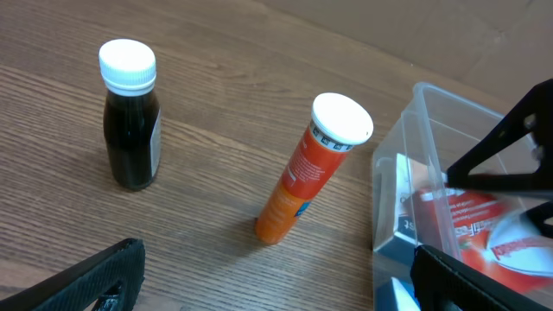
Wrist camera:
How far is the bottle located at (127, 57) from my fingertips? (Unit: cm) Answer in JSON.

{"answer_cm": 13.8}

